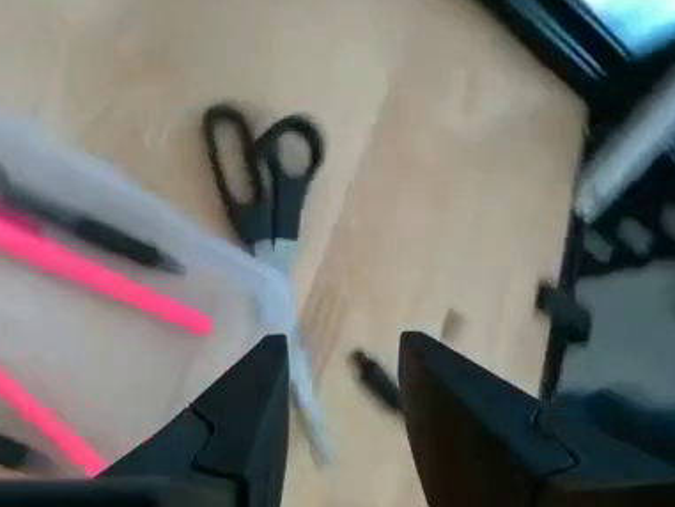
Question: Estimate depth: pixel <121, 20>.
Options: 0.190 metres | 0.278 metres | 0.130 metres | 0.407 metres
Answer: 0.278 metres

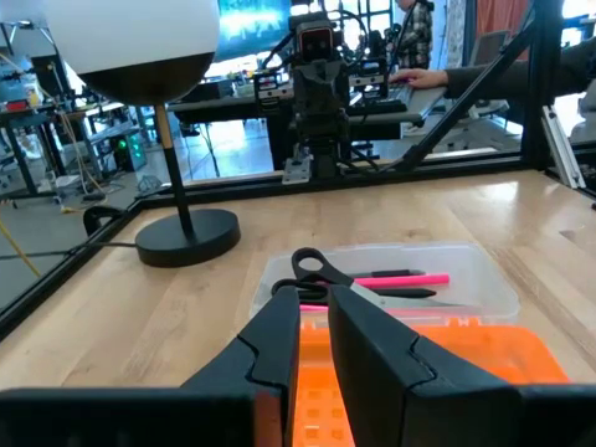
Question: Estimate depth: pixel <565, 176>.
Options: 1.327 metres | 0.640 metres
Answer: 0.640 metres

